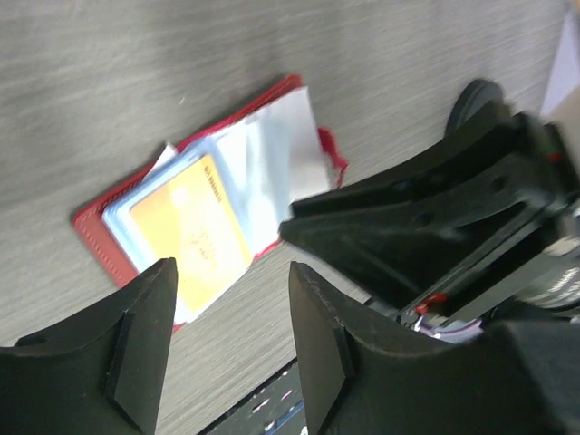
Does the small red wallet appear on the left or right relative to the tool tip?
left

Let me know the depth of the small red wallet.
roughly 7.7 in

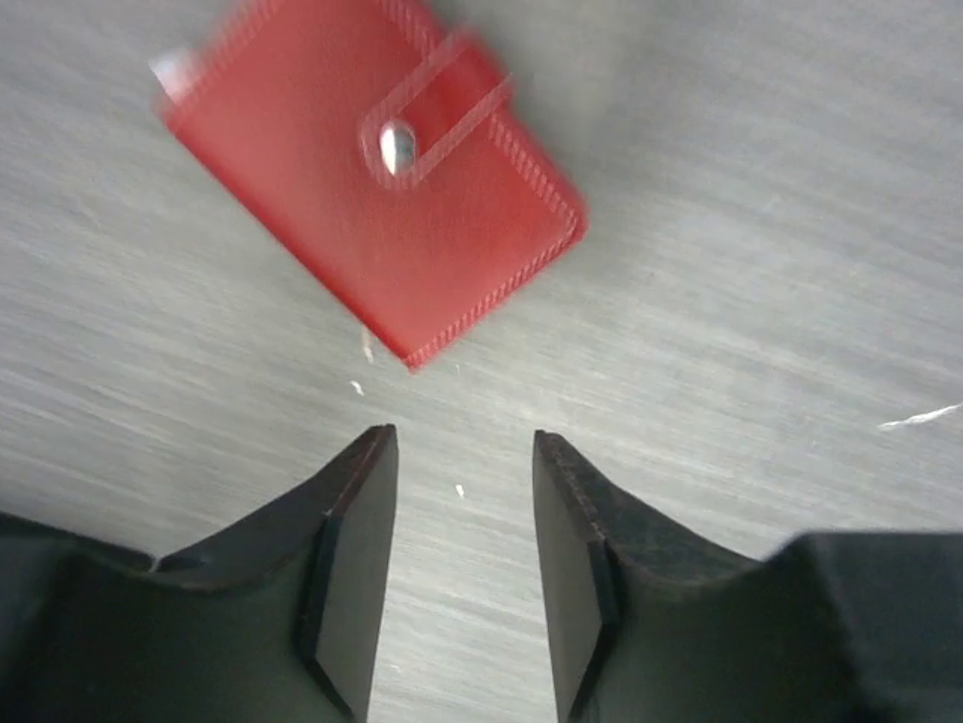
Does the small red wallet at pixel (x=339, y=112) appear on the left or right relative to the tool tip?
left

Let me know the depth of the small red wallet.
roughly 7.0 in

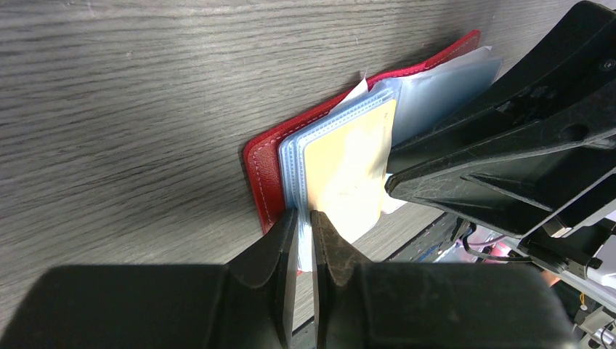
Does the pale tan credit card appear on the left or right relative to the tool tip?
right

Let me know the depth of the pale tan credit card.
roughly 5.7 in

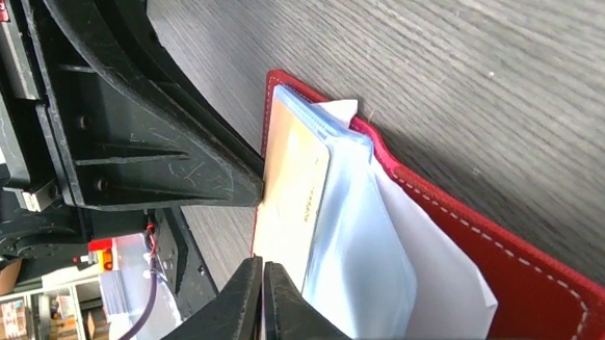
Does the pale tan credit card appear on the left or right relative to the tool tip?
right

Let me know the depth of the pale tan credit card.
roughly 6.6 in

